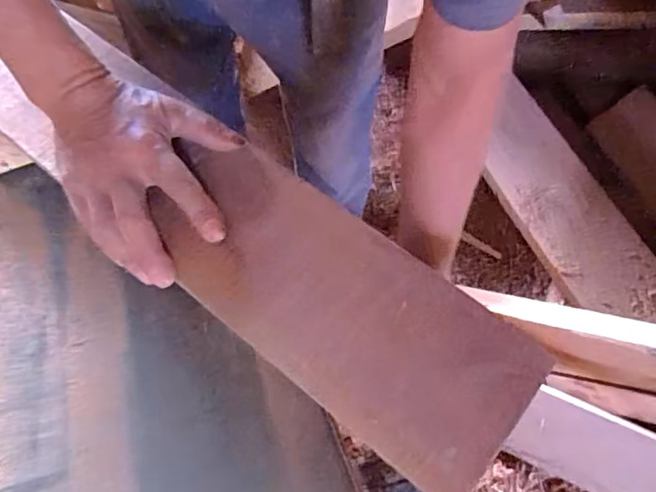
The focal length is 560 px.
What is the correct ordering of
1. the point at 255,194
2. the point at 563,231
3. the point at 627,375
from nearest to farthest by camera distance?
the point at 255,194
the point at 627,375
the point at 563,231

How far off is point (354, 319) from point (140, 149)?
0.21m

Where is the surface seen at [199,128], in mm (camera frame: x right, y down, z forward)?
(-100, -94, 451)

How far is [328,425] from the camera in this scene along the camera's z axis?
408 millimetres

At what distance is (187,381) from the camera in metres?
0.43

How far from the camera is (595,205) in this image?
993 mm

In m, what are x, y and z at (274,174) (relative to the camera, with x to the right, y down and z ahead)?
(-0.042, -0.058, 0.452)

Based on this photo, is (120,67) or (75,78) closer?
(75,78)

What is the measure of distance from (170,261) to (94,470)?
15.0cm

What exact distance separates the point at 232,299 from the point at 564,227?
2.425 ft

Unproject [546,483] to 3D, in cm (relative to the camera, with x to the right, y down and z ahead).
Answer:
(35.1, 37.7, 87.3)

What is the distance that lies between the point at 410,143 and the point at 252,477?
0.28 metres

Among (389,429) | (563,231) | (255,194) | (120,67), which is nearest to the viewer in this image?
(389,429)

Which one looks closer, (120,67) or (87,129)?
(87,129)

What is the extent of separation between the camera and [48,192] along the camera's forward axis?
513 millimetres

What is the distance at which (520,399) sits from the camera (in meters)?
0.36

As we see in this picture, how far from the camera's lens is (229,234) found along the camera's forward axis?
0.43 m

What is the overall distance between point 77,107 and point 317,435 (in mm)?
301

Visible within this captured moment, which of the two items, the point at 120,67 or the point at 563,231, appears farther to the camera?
the point at 563,231

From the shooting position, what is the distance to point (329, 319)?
1.307ft

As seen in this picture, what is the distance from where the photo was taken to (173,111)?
455mm

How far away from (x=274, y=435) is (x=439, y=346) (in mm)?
134

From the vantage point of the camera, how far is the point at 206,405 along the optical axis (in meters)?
0.42
